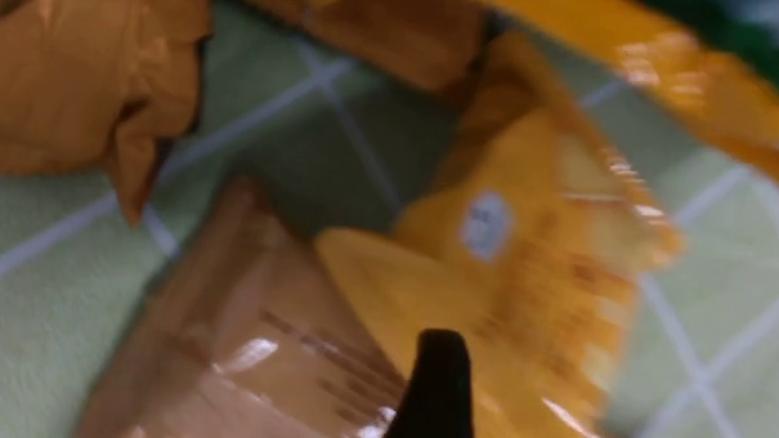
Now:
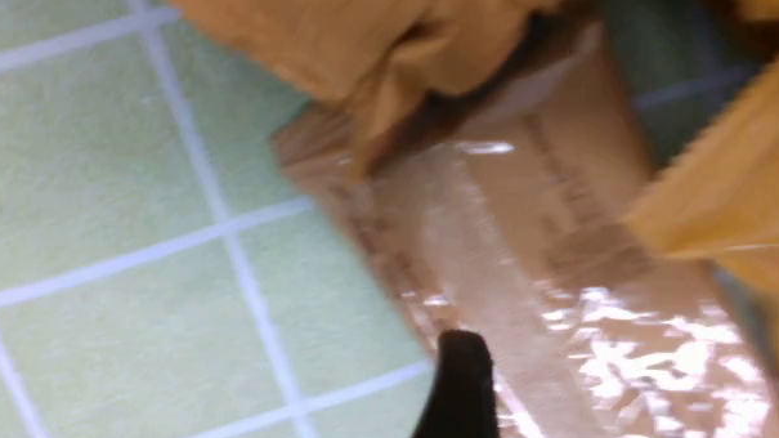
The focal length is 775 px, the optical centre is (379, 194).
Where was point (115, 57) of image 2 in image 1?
out of view
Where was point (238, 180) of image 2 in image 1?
out of view
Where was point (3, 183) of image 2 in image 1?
out of view
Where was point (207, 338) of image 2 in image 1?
out of view
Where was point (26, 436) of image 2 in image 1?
out of view
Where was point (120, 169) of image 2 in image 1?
out of view
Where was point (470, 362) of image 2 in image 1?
on the gripper
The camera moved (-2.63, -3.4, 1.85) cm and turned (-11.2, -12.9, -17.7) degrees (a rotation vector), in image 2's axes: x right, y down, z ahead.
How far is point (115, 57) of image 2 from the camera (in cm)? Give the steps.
Match in image 1: out of view, so can't triangulate
Depth ≈ 13.6 cm
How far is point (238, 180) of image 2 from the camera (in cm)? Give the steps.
Match in image 1: out of view, so can't triangulate
Depth ≈ 14.4 cm
